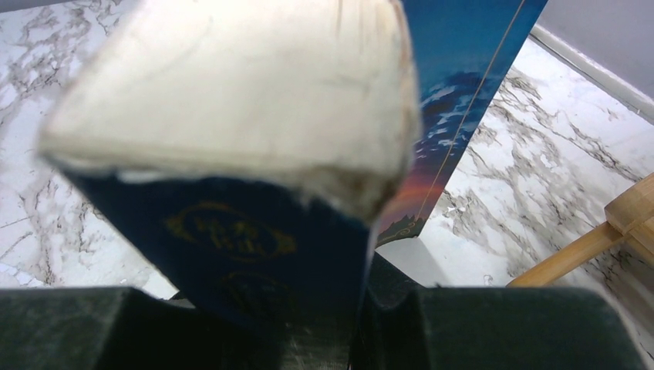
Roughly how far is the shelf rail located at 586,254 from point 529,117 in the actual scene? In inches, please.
Straight line: 7.3 in.
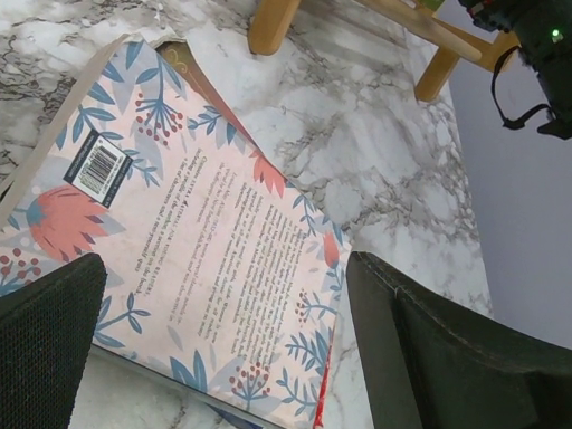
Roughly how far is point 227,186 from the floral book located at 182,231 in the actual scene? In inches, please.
Straight line: 1.5 in.
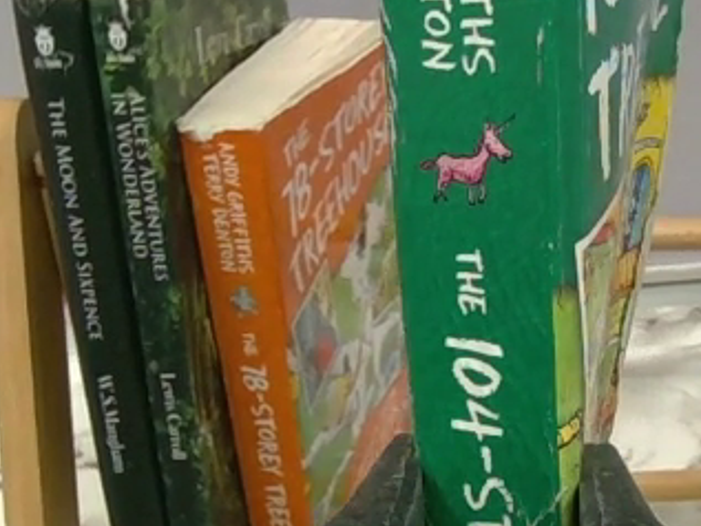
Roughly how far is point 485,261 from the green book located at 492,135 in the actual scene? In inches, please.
Straight line: 0.6 in.
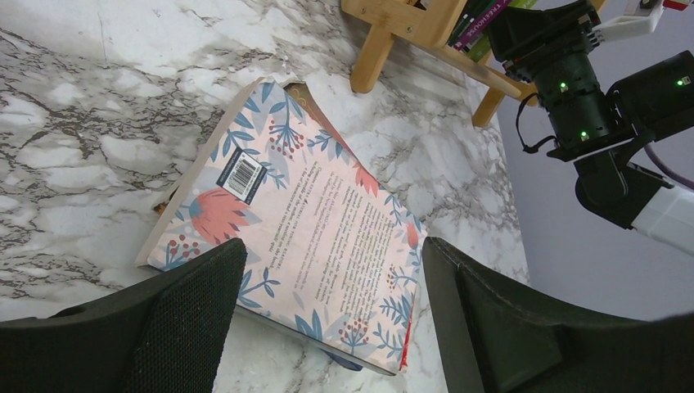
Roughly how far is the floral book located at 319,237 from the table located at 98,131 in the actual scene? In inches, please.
Straight line: 5.9 in.
